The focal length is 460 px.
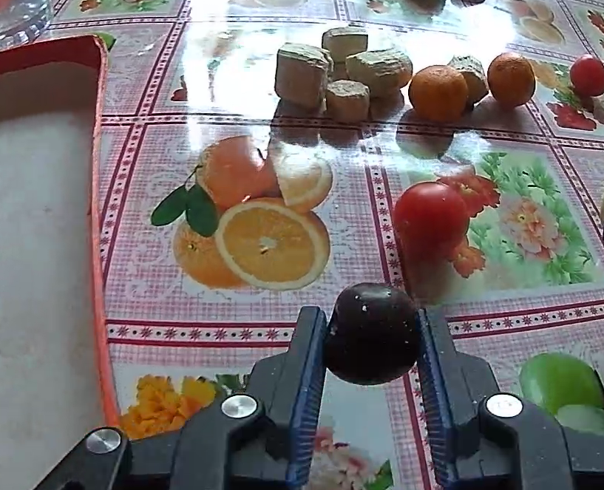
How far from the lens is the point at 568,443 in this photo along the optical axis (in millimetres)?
69

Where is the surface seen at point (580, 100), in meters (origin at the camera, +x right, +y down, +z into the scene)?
(0.213, -0.109, 0.290)

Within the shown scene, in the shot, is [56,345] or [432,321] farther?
[56,345]

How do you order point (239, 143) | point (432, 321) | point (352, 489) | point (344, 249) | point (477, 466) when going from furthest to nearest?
point (239, 143)
point (344, 249)
point (352, 489)
point (432, 321)
point (477, 466)

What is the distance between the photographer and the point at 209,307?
0.563 ft

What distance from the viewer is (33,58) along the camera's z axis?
0.23 meters

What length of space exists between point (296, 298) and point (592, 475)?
12.8 cm

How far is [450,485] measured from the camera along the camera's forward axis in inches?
2.65

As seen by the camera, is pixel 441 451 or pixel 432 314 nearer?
pixel 441 451

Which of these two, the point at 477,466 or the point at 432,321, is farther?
the point at 432,321

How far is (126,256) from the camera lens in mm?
182

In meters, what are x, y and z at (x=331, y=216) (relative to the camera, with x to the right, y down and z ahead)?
(0.013, -0.013, 0.202)

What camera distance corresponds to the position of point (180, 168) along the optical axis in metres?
0.21

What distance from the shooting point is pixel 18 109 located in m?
0.23

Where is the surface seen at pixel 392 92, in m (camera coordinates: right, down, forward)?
(0.055, -0.095, 0.267)

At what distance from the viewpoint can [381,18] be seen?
0.33 metres

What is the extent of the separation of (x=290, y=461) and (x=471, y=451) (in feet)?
0.11

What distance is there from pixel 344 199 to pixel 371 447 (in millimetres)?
112

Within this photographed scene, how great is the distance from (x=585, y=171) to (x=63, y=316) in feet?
0.95

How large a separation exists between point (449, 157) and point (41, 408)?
22.6cm

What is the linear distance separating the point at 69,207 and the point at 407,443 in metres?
0.17

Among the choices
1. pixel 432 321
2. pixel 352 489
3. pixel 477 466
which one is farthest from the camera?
pixel 352 489

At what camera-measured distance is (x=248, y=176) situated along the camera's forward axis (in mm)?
213
